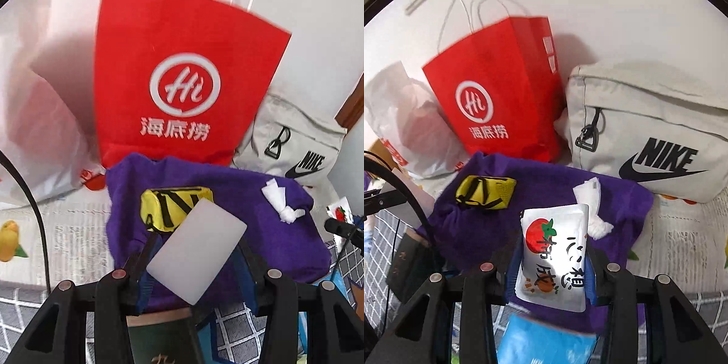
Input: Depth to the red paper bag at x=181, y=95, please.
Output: About 21.5 cm.
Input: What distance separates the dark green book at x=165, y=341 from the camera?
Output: About 11.7 cm.
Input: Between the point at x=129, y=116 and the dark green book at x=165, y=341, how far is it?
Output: About 25.7 cm.
